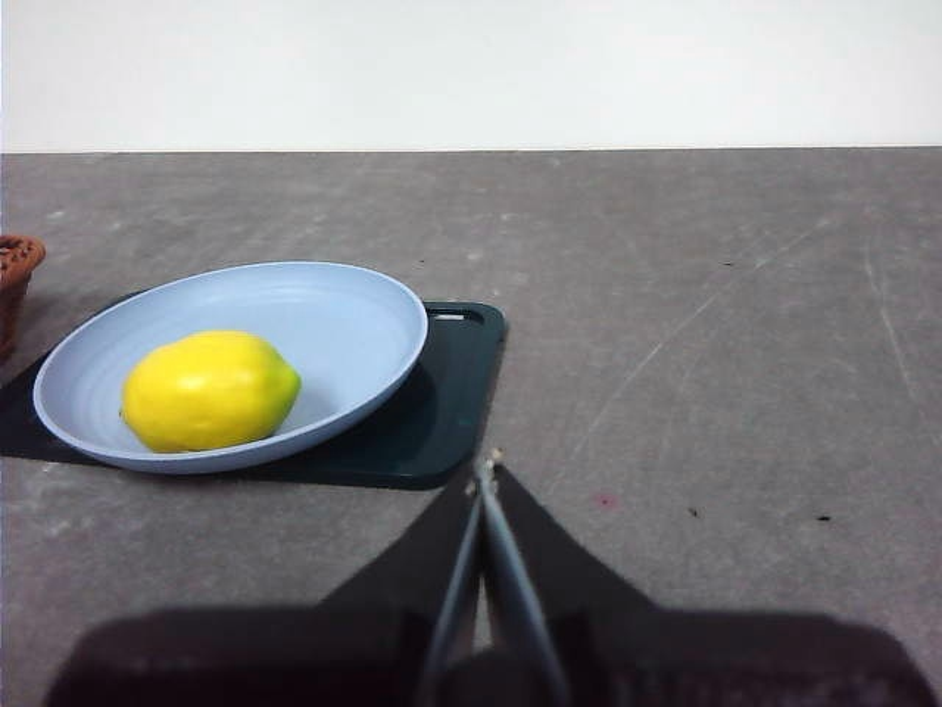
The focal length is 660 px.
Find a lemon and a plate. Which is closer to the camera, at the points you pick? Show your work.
Lemon: pixel (211, 389), depth ≈ 28.3 cm
Plate: pixel (348, 324), depth ≈ 40.6 cm
Comparison: 28.3 < 40.6
Closer: lemon
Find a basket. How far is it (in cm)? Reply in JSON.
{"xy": [21, 251], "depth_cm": 39.8}
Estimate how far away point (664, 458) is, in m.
0.31
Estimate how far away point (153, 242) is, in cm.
56.0
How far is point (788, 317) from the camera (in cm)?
41.1
